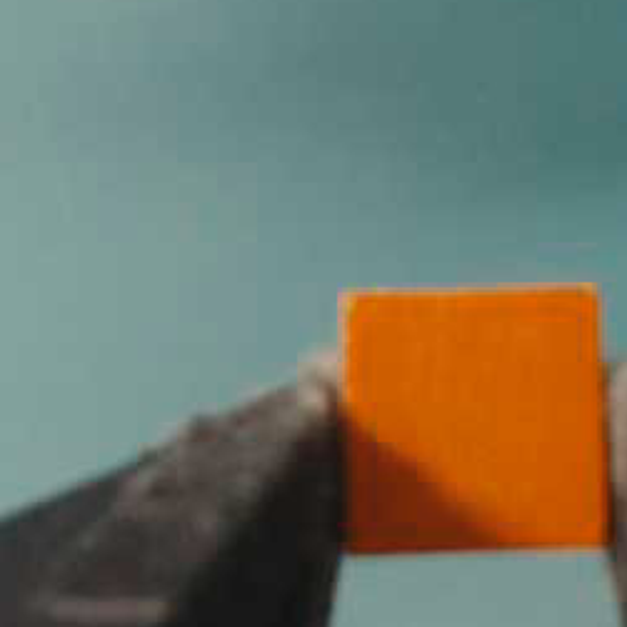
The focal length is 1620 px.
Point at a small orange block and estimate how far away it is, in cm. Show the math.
Position in the image: (473, 415)
Edges: (472, 292), (476, 551)
Size in the image = √((476 - 472)² + (551 - 292)²) = 259 px
Physical size ≈ 2.3 cm
Distance = focal length · physical size / size in the image = 1620 · 2.3 / 259 = 14.4 cm
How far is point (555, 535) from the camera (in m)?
0.144
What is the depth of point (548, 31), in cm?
32.5
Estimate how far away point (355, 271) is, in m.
0.324
